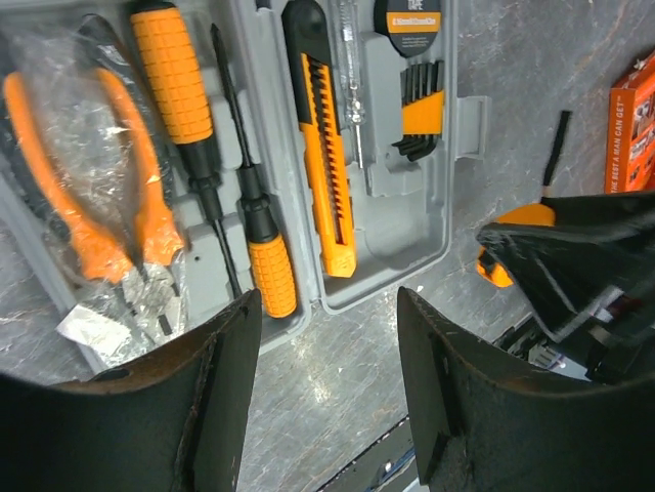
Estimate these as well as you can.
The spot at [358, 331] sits three hundred twenty-nine millimetres from the camera.
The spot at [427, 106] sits two hundred fifty-seven millimetres from the camera.
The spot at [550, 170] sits four hundred two millimetres from the camera.
